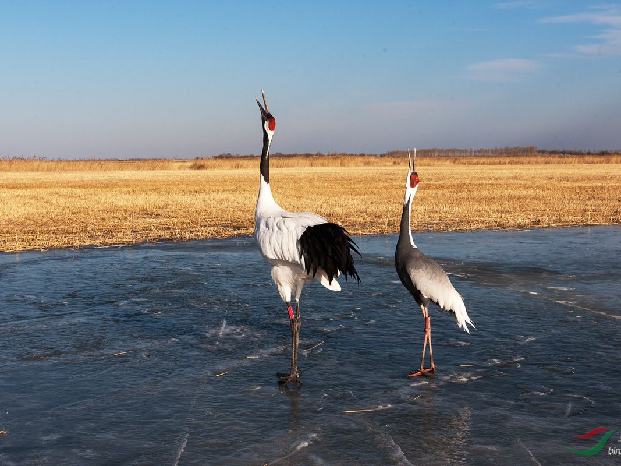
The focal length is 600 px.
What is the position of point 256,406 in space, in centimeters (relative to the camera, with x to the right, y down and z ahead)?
(-47, 150, 514)

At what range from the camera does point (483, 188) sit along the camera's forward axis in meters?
31.4

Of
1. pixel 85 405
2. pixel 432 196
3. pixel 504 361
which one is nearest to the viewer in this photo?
pixel 85 405

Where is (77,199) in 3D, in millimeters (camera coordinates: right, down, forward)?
(-10314, -1482, 26337)

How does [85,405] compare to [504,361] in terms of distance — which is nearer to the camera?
[85,405]

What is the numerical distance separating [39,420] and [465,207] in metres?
18.2

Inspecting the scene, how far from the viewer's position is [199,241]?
569 inches

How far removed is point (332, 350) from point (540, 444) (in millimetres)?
2606

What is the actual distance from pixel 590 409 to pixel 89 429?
4.09 meters

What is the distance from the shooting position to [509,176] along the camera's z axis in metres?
45.5

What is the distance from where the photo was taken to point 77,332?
7.17m

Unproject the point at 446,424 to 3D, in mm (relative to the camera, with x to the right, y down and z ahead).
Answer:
(1084, 1523, 4759)

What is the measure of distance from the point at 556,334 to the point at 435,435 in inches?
123

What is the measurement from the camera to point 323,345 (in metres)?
6.76

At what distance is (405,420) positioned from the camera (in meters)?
4.85

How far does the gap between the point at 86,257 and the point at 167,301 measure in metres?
4.48

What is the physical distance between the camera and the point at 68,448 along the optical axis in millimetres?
4376

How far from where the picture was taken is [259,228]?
6.16 m

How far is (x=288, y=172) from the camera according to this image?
58891mm

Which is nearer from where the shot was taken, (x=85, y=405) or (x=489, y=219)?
(x=85, y=405)

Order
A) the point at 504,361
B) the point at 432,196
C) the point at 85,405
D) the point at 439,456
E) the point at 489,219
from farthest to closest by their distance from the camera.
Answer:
the point at 432,196 → the point at 489,219 → the point at 504,361 → the point at 85,405 → the point at 439,456

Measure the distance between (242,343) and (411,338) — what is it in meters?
1.95

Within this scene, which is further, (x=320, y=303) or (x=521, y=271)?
(x=521, y=271)
